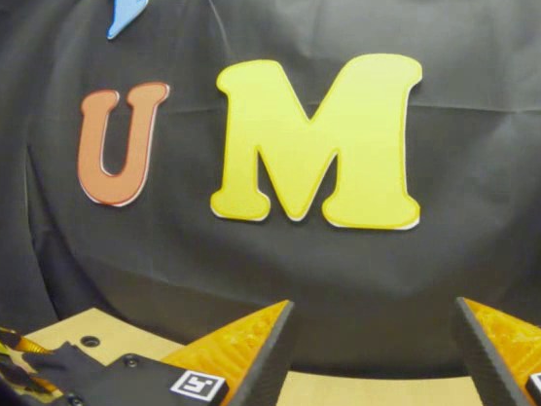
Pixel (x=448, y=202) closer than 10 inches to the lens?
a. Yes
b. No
b. No
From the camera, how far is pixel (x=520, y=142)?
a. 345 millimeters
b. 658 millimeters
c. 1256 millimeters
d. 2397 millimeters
a. 345 millimeters
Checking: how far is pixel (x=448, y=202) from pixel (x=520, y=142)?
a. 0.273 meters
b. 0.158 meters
b. 0.158 meters
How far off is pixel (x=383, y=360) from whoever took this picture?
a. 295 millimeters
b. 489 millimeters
b. 489 millimeters
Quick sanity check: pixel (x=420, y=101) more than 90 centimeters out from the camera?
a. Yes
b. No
b. No
